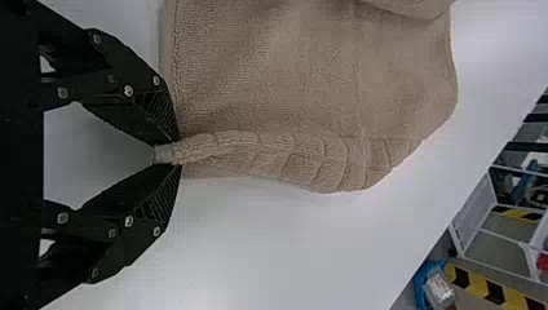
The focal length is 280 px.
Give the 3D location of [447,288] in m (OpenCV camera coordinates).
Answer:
(1.056, 0.841, 1.730)

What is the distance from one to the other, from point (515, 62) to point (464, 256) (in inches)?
75.51

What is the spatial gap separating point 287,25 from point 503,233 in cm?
239.7

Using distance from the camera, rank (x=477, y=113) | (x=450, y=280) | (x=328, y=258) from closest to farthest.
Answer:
(x=328, y=258) → (x=477, y=113) → (x=450, y=280)

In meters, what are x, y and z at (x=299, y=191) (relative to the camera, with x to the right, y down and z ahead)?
(0.019, 0.035, 0.260)

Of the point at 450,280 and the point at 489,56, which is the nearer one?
the point at 489,56

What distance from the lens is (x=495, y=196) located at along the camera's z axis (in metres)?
2.163

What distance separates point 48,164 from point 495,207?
2641mm

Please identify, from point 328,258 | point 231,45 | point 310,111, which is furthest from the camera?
point 328,258

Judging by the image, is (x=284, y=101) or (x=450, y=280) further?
(x=450, y=280)

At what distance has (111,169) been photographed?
0.604ft

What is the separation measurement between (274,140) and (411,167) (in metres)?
0.217

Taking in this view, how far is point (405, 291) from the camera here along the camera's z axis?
175.6 cm

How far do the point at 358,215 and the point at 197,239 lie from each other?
0.563ft

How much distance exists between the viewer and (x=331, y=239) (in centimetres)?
28.5

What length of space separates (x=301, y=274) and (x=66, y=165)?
0.212m

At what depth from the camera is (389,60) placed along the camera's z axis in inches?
11.24

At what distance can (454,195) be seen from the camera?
39.1 centimetres

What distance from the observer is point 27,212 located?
0.098 meters

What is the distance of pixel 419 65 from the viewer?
12.01 inches

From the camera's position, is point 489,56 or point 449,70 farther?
point 489,56

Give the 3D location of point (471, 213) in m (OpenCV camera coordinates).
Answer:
(1.326, 0.413, 1.913)

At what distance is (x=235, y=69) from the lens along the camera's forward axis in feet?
0.666
